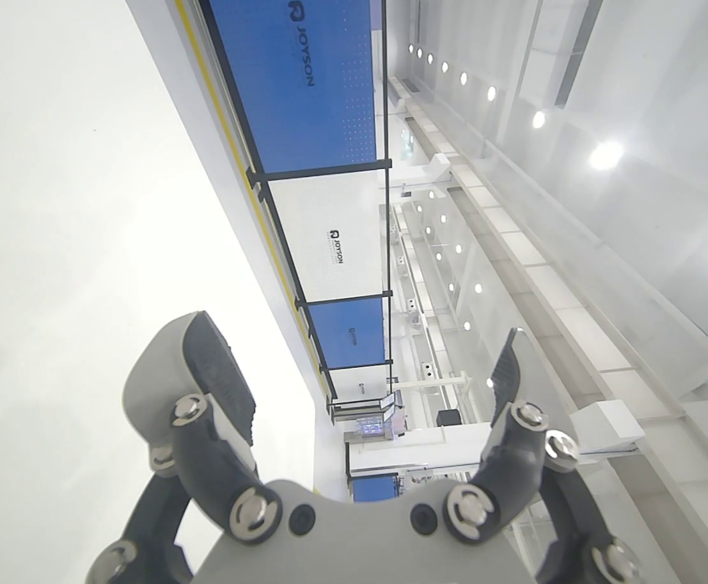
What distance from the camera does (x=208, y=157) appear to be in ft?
5.57

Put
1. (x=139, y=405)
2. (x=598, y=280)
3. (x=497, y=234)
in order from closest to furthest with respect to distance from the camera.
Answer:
(x=139, y=405)
(x=598, y=280)
(x=497, y=234)

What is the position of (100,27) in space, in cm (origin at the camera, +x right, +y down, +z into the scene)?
(-22.8, -23.9, 26.4)

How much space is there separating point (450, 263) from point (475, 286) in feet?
2.56

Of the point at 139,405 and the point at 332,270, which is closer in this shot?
the point at 139,405

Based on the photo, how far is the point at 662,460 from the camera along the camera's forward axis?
7.357 feet

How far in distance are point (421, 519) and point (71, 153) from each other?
0.32m

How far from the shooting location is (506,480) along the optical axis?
6.3cm

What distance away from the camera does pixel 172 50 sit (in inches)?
55.70

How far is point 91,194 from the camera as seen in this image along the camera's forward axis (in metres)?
0.24

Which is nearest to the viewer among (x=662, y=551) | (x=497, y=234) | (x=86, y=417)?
(x=86, y=417)

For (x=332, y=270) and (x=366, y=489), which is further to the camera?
(x=366, y=489)

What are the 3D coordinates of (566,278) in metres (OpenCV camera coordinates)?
(2.655, -0.171, 3.639)

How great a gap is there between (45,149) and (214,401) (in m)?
0.25

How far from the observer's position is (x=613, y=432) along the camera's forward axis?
2.32 meters

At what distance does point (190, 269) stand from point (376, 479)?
4139 millimetres

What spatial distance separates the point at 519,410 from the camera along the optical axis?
0.260 feet

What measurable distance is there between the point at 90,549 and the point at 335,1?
2.28 meters

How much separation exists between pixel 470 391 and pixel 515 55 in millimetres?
4903

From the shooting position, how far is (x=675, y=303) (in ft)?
8.24

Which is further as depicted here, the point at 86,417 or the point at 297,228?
the point at 297,228

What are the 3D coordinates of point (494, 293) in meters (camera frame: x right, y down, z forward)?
(2.139, 0.031, 4.460)

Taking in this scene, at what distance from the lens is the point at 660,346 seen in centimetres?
265.1
